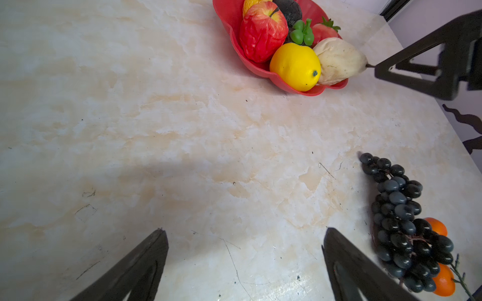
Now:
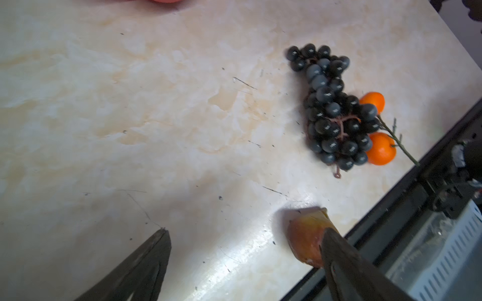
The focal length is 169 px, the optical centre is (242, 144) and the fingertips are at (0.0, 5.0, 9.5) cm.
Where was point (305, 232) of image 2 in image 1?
out of view
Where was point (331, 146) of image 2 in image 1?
[404, 263]
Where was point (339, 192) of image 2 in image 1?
out of view
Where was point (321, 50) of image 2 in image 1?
[396, 168]
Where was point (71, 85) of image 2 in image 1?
[204, 129]
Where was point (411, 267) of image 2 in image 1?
out of view
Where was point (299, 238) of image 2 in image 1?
out of view
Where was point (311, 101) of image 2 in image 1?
[386, 211]
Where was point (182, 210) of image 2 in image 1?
[266, 278]
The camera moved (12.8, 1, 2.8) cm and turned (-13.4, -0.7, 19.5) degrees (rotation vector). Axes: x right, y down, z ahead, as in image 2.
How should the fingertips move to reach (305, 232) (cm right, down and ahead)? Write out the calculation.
In image 1: out of view, so can't triangulate
Estimated depth ≈ 16.2 cm
Right of the camera ≈ 6.0 cm
Down from the camera ≈ 7.9 cm
Offset = (right, down, depth) − fingertips = (6.0, 7.9, 16.2) − (0.0, 5.0, 9.5) = (6.0, 2.9, 6.7) cm
Is that point where the fingertips would close? no
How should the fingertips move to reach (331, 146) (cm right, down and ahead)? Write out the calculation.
In image 1: (404, 263)
Lens distortion: small
With the camera's turn undone = (404, 263) rotated by (13.4, 0.7, -19.5) degrees = (415, 160)
Disparity in x = 415 − 331 = 84 px
Pixels from centre = 415 − 242 = 173 px
Depth = (focal length × move right − pixels from centre × move ahead) ÷ disparity = (169 × 12.8 − 173 × 2.8) ÷ 84 = (2163.2 − 484.4) ÷ 84 = 1678.8 ÷ 84 = 20.0 cm
Right of the camera = (x − centre x) × depth ÷ focal length = (331 − 242) × 20.0 ÷ 169 = 10.5 cm
Down from the camera = (y − centre y) × depth ÷ focal length = (146 − 144) × 20.0 ÷ 169 = 0.2 cm
Offset = (right, down, depth) − fingertips = (10.5, 0.2, 20.0) − (0.0, 5.0, 9.5) = (10.5, -4.8, 10.5) cm
Is that point where the fingertips would close? no
